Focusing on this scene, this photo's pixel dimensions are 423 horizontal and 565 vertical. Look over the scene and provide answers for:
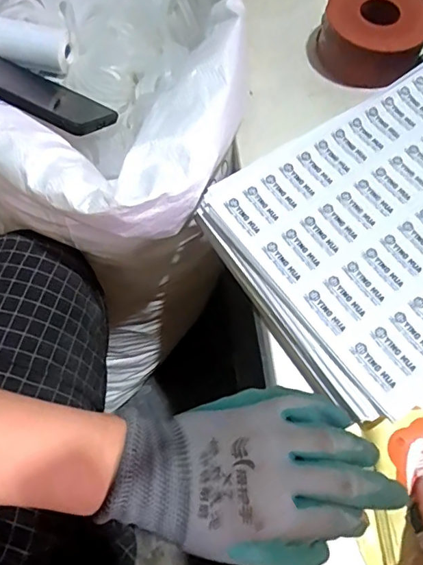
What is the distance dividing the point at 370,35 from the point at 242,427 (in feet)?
1.196

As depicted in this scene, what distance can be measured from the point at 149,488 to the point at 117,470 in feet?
0.077

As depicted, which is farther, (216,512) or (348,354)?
(348,354)

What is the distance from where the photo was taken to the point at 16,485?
290 millimetres

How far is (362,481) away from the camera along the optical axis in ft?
1.027

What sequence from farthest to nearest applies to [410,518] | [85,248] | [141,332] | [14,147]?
[141,332] > [85,248] > [14,147] > [410,518]

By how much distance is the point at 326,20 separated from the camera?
0.462m

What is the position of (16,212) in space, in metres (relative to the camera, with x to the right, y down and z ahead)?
(-0.191, -0.068, 0.467)

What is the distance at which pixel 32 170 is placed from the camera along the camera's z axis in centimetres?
37.5

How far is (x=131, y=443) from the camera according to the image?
1.035 feet

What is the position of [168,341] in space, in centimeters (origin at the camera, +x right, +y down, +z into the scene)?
(-6.9, 9.2, 77.9)

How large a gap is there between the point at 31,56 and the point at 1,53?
34mm

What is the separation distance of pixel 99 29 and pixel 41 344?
33.3 centimetres

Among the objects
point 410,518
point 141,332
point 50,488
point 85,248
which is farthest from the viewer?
point 141,332

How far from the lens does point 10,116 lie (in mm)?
405

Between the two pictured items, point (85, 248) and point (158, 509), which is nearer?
point (158, 509)

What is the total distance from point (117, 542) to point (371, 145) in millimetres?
407

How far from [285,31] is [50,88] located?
0.258 m

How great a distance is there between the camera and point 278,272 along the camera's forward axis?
37.3cm

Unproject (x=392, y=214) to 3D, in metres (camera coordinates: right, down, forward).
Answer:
(0.141, -0.054, 0.390)

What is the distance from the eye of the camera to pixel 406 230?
15.17 inches

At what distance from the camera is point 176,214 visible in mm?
392

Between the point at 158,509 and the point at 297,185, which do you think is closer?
the point at 158,509
